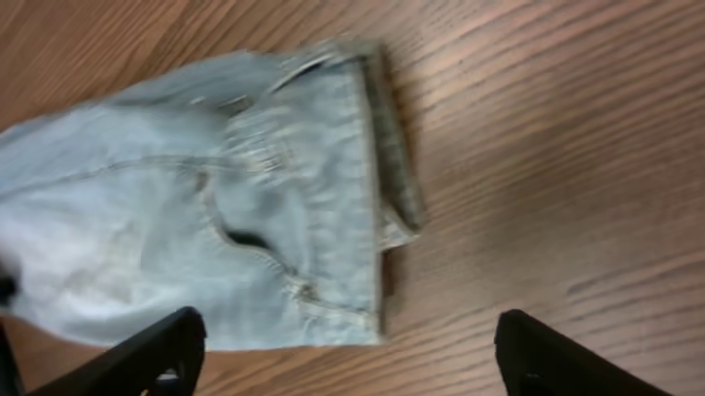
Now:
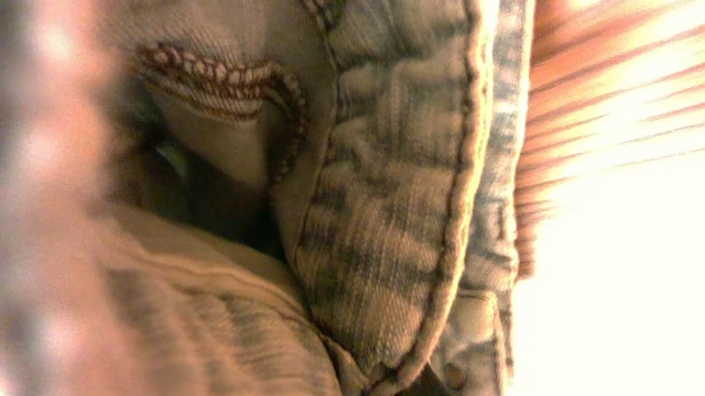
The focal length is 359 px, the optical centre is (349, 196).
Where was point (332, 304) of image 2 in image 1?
moved
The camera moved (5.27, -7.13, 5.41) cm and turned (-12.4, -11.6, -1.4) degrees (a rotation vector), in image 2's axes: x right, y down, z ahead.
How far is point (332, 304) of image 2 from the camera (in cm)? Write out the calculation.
In image 1: it moved, so can't triangulate
Estimated depth ≈ 11.3 cm
